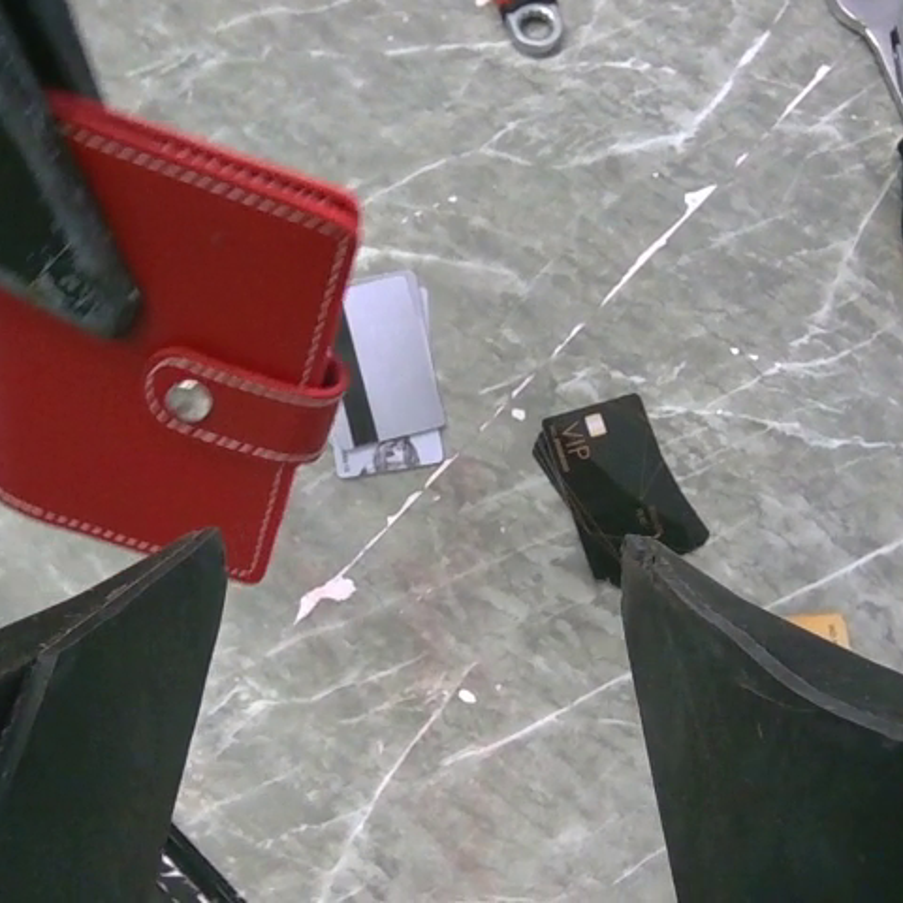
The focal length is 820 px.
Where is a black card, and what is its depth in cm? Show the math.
Position in the image: (595, 452)
Edges: (571, 508), (663, 461)
Apparent span = √((663 − 571)² + (508 − 461)²) = 103 px
Actual span ≈ 5.4 cm
Depth = focal length × actual span / apparent span = 820 × 5.4 / 103 = 43.0 cm
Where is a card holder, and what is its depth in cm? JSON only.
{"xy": [153, 427], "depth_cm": 18.7}
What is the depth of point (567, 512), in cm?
41.2
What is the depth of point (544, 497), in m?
0.414
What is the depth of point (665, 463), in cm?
41.6
